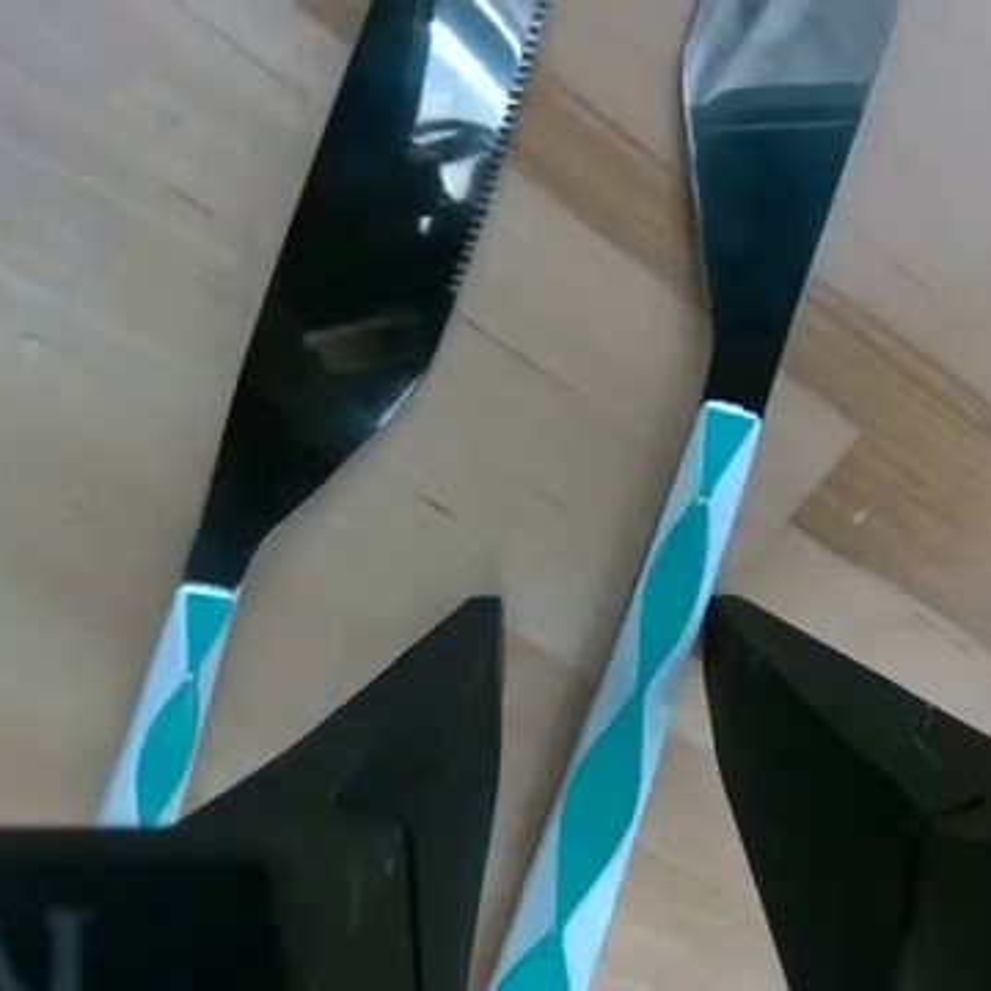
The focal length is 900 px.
**To aim at the serrated knife seen at (339, 304), where should the TCP go, across and up or down (inches)? Answer in JSON. Positive means right and down.**
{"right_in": -1.2, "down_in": -1.6}

**I'm trying to aim at the striped handle seen at (689, 562) — tell me the sideways and up/down shift. [inches] Answer in JSON. Positive means right and down.**
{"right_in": 0.3, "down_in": -0.4}

**What is the distance between the camera and the striped handle seen at (689, 562) (inches)? Answer in JSON.**
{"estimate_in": 4.2}

